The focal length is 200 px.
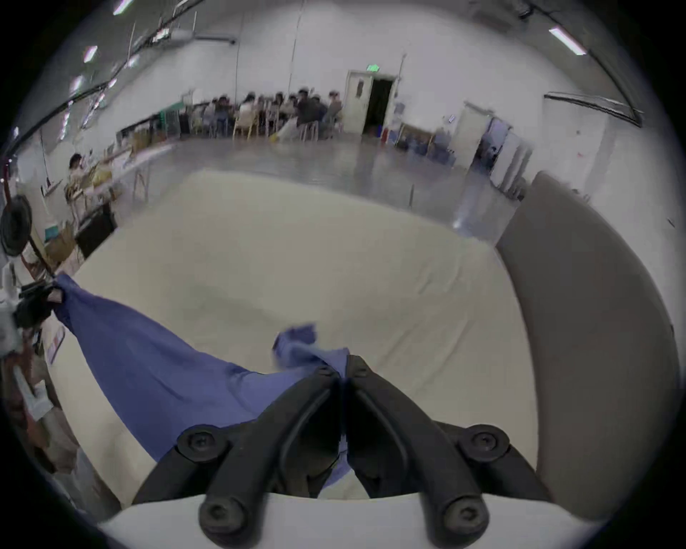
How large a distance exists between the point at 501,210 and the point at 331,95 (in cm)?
486.6

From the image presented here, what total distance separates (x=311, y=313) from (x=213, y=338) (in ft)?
0.854

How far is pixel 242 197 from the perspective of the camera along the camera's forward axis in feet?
2.865

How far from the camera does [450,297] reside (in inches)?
24.23

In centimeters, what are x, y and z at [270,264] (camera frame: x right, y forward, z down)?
(-22.5, 60.6, -3.2)

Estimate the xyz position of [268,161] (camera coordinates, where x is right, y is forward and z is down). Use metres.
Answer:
(-1.195, 2.822, -1.834)

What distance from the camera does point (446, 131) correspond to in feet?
14.659

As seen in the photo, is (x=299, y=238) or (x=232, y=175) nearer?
(x=299, y=238)

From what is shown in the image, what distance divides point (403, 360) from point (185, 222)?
98.0cm

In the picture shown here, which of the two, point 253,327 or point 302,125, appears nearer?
point 253,327

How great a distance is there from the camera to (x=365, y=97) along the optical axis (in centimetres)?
471.9

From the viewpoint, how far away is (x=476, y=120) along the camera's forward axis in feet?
13.384

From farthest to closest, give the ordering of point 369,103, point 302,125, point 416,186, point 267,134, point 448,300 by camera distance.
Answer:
point 369,103 > point 267,134 > point 302,125 > point 416,186 > point 448,300

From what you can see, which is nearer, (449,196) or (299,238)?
(299,238)

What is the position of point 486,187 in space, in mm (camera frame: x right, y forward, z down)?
(3984, 4376, -2431)

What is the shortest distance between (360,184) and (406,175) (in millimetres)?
1344

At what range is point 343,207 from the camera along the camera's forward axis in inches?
35.66

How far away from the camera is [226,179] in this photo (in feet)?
3.342

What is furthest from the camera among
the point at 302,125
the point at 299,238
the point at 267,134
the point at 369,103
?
the point at 369,103

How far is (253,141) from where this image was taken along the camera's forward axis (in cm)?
379.7

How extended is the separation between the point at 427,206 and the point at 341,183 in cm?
117.3

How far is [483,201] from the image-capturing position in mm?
3389

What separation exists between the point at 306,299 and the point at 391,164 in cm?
402.5
